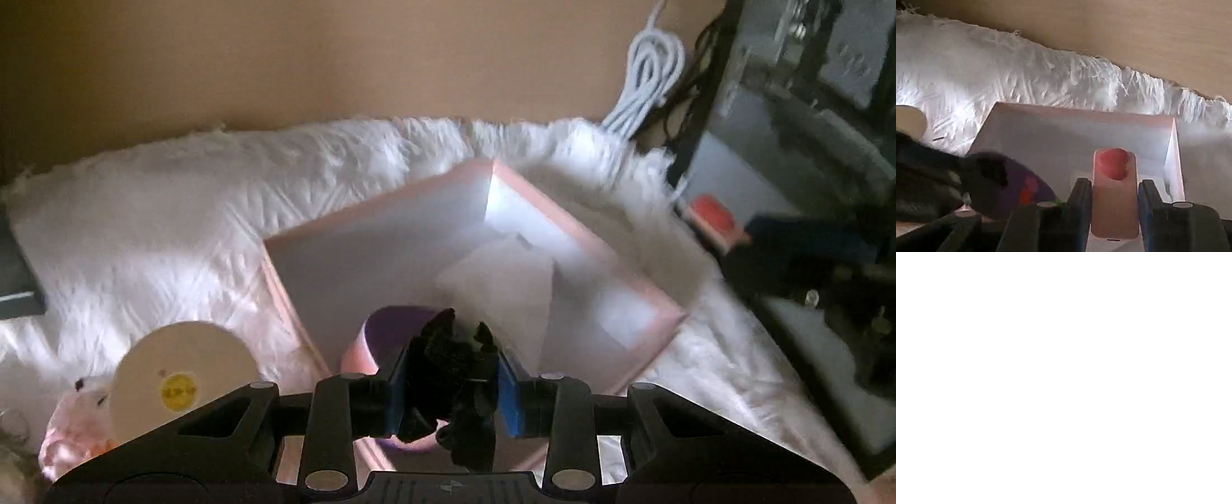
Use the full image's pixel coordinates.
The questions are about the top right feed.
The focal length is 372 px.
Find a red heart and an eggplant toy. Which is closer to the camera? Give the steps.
Red heart: pixel (1114, 162), depth ≈ 13.2 cm
Eggplant toy: pixel (1028, 185), depth ≈ 26.9 cm
Depths: 13.2 < 26.9
Answer: red heart
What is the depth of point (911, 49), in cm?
45.2
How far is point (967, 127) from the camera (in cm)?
42.1
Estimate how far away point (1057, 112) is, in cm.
38.8
